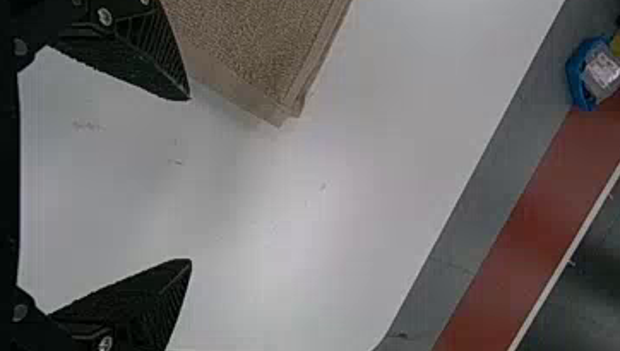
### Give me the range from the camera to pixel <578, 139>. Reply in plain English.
From the viewpoint of this photo, pixel <578, 139> is 195.3 cm away.

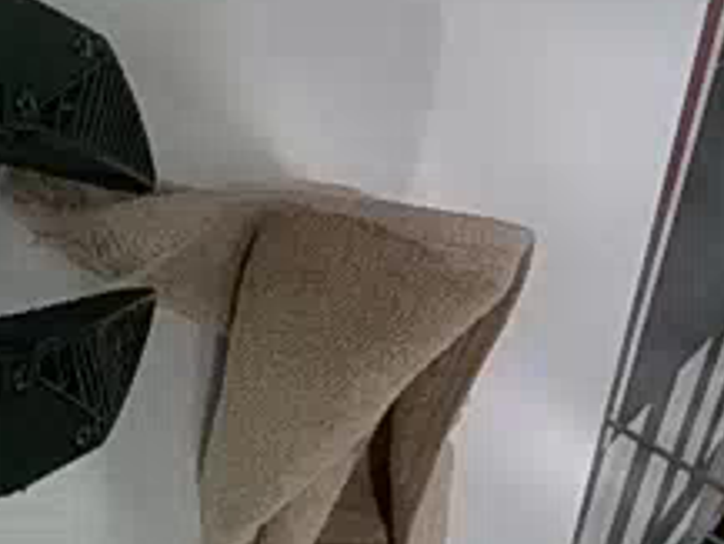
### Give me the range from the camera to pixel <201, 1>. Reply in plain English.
From the viewpoint of this photo, pixel <201, 1> is 21.4 cm away.

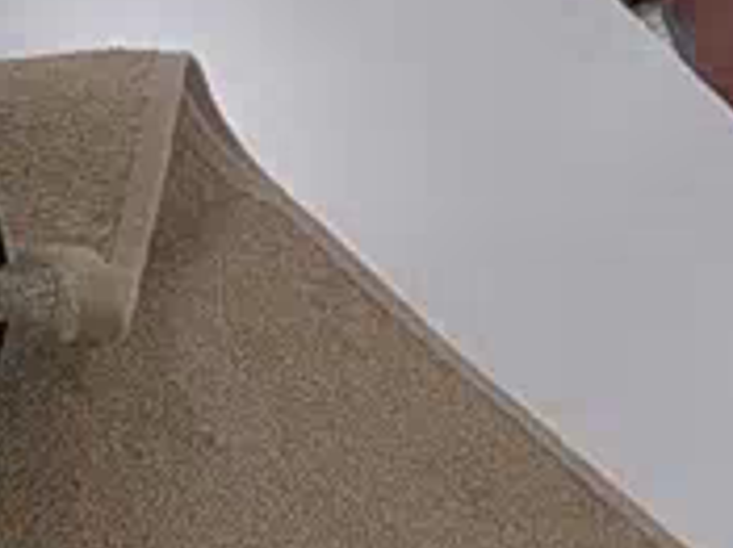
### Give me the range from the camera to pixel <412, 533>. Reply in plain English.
From the viewpoint of this photo, pixel <412, 533> is 24.6 cm away.

